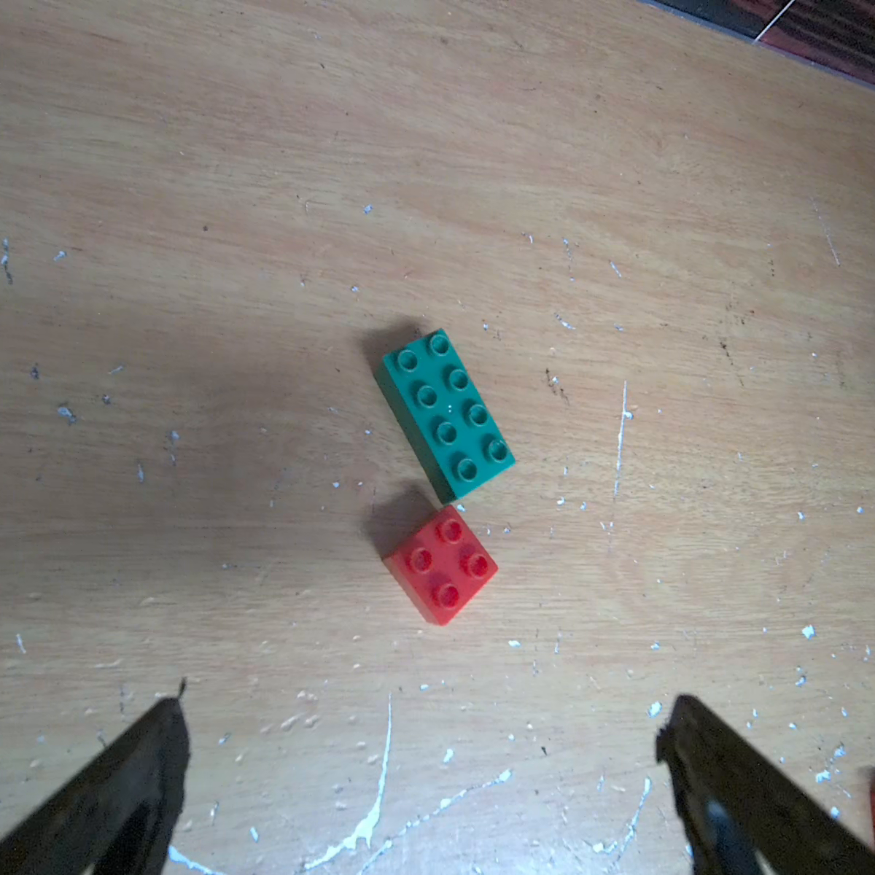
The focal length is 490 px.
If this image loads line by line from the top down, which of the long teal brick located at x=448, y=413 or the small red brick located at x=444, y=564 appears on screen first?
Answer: The long teal brick.
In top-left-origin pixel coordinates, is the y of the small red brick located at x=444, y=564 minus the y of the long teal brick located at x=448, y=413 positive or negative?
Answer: Positive.
